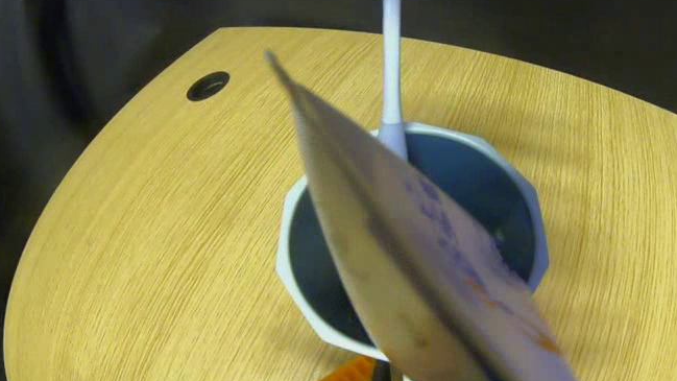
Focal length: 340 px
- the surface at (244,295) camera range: 0.251 metres
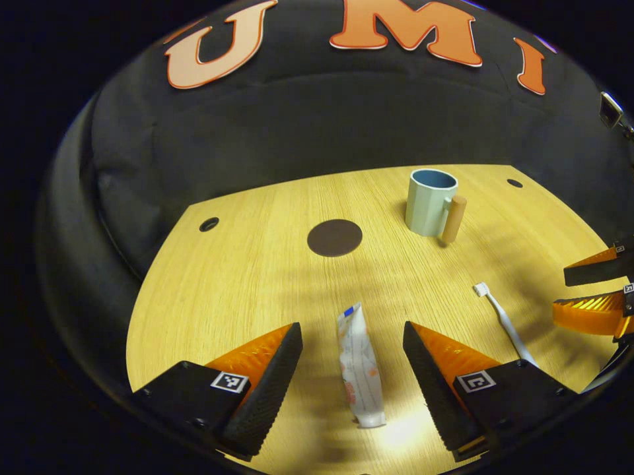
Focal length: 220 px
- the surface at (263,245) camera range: 0.334 metres
